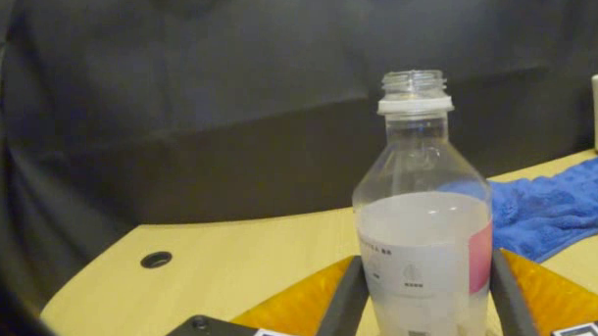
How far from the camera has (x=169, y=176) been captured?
1.776 ft

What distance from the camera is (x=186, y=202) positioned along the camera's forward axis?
1.817 ft

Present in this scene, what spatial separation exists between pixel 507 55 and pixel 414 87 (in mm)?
435

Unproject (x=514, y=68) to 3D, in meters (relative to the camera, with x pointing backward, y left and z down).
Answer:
(-0.392, -0.341, -0.181)

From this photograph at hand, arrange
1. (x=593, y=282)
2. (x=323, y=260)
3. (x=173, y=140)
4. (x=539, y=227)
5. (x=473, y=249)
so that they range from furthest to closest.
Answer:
(x=173, y=140), (x=323, y=260), (x=539, y=227), (x=593, y=282), (x=473, y=249)

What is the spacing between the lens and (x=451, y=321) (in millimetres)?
108

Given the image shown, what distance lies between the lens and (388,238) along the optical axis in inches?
4.17

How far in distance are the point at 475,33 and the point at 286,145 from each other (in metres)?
0.362

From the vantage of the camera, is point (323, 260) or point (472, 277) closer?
point (472, 277)

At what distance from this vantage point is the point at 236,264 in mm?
399

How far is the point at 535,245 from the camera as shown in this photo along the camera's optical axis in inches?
8.95

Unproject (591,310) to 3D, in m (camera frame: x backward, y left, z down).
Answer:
(-0.056, -0.079, 0.058)

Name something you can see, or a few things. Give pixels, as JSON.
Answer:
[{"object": "water bottle", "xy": [425, 248]}]

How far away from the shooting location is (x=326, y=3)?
0.410 m

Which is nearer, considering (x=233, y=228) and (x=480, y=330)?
(x=480, y=330)

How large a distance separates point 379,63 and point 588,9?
0.453 metres

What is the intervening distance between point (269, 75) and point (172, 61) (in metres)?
0.180

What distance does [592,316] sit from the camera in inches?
2.08
